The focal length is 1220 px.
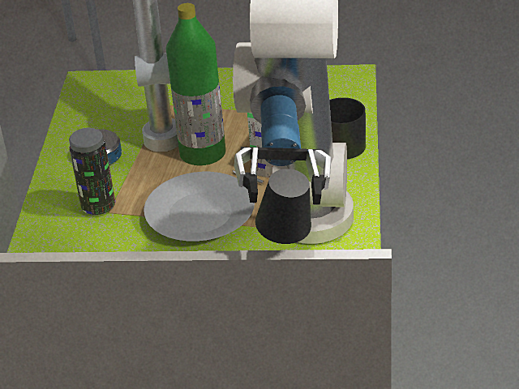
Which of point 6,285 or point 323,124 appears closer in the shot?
point 6,285

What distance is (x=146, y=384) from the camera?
74.42 inches

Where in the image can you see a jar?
(92, 171)

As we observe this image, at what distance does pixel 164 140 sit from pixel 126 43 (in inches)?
80.52

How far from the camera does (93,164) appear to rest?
210.5 centimetres

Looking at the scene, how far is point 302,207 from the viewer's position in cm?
166.2

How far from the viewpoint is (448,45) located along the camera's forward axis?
4126 mm

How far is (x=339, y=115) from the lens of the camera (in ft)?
7.546

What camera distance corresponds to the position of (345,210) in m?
2.089

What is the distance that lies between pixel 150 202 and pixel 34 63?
2.172m

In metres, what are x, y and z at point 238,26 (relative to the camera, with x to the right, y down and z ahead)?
(-0.073, -0.595, 4.317)

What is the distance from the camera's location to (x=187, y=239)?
6.819 feet

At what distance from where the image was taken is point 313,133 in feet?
6.294

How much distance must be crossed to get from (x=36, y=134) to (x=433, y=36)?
1.382 metres

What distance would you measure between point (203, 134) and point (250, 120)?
11.3cm

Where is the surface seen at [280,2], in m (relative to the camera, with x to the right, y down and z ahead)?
(0.029, -0.272, 1.721)

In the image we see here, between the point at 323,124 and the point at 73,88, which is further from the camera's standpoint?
the point at 73,88

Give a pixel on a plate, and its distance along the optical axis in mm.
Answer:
[198, 207], 2171 mm

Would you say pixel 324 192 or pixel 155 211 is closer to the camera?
pixel 324 192
